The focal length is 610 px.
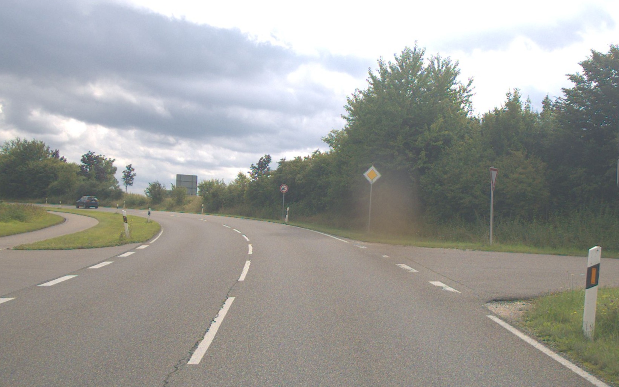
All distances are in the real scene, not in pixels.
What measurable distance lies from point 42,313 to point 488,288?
722 cm

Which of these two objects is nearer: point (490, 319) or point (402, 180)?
point (490, 319)

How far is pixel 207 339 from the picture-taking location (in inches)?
262

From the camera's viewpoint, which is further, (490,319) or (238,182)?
(238,182)

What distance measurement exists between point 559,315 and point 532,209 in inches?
755

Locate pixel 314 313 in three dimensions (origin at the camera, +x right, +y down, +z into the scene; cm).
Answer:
(7, 154, 820)

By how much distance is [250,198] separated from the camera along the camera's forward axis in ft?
201

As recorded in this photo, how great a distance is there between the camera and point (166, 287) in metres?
10.6

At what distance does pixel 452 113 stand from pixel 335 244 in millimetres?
13995

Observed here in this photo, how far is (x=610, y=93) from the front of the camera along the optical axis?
990 inches

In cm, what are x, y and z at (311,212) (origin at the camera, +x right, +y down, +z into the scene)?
(20, 141, 4659)

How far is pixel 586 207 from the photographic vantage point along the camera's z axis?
2532cm

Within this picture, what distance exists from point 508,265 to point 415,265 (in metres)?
2.47

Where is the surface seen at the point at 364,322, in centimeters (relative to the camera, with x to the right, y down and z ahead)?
(68, 152, 753)

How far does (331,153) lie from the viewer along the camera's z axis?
40884 mm

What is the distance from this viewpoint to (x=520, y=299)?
32.5 ft

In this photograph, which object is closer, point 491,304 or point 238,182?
point 491,304

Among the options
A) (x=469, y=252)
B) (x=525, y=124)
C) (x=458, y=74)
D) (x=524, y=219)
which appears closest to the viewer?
(x=469, y=252)

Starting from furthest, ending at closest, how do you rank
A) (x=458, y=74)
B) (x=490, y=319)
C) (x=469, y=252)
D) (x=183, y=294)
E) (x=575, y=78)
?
(x=458, y=74) > (x=575, y=78) > (x=469, y=252) > (x=183, y=294) > (x=490, y=319)

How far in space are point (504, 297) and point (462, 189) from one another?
18678 millimetres

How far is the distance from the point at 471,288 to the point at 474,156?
64.1 ft

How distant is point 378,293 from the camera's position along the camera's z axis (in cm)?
990

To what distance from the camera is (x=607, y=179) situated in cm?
2622
